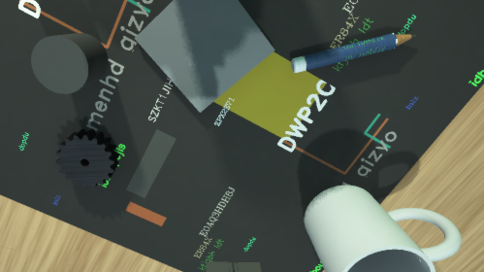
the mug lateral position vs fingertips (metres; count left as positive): -0.099
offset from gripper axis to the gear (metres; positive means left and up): [0.111, 0.031]
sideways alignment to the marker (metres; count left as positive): -0.089
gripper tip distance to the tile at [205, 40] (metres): 0.162
